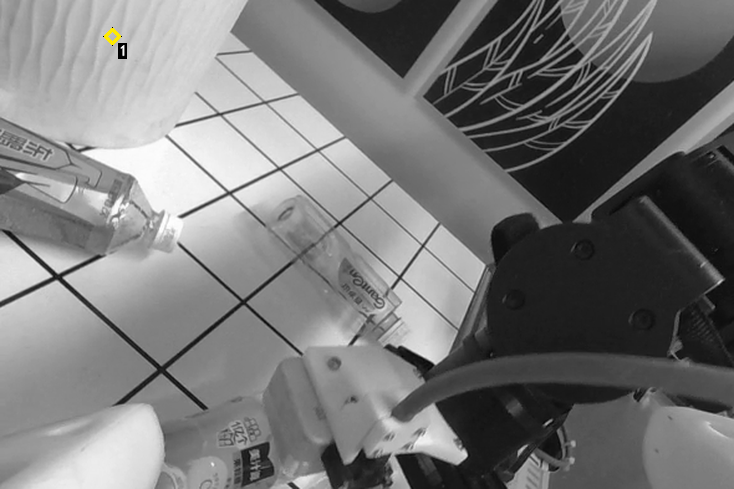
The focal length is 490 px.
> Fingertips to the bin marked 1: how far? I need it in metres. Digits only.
0.406
